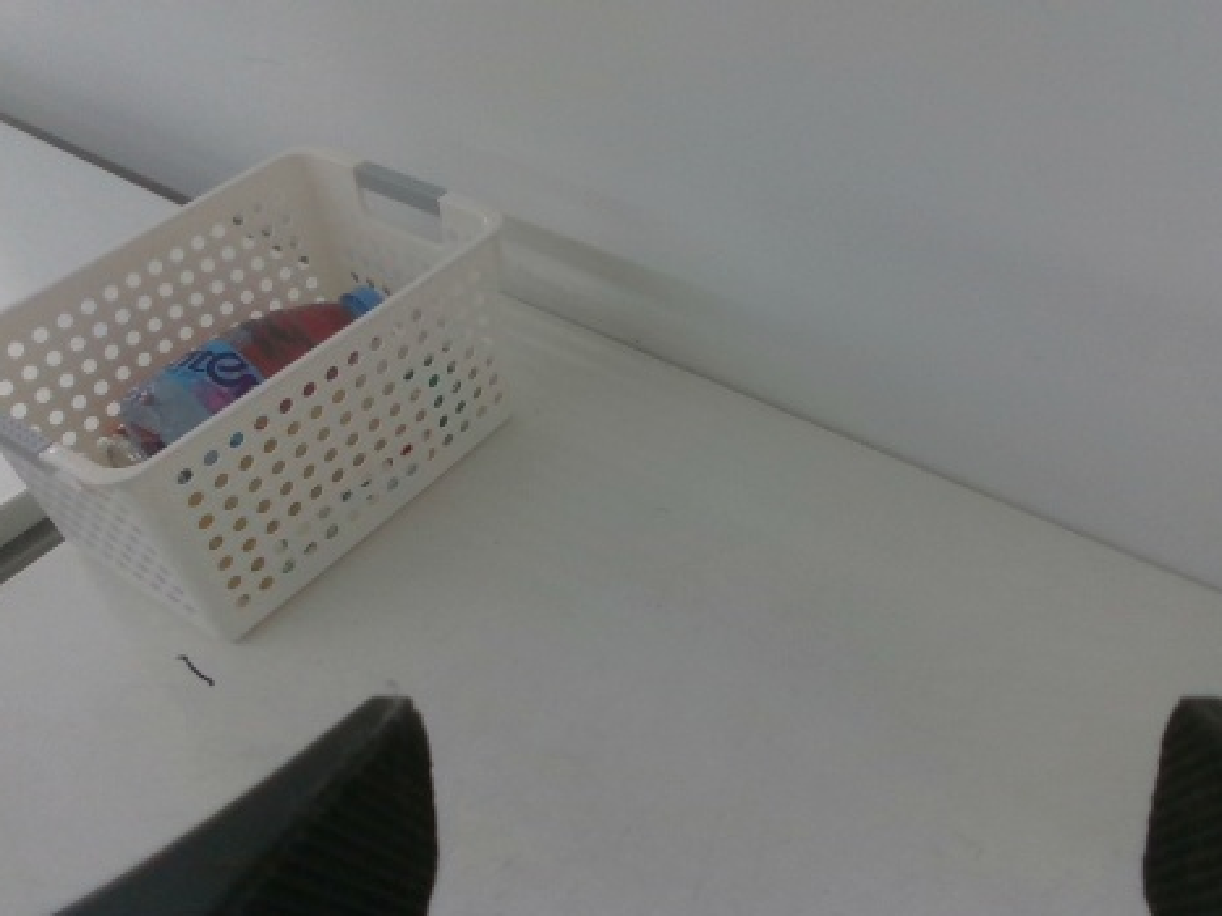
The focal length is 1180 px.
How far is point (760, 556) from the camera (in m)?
0.689
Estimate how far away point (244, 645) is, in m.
0.657
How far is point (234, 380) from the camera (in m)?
0.643
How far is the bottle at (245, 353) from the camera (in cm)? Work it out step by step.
Real size ≈ 16.2 cm
Edges: (103, 448), (323, 302)
Size in the image = √((323 - 103)² + (448 - 302)²) = 264 px
Distance = focal length × real size / size in the image = 1180 × 16.2 / 264 = 72.4 cm
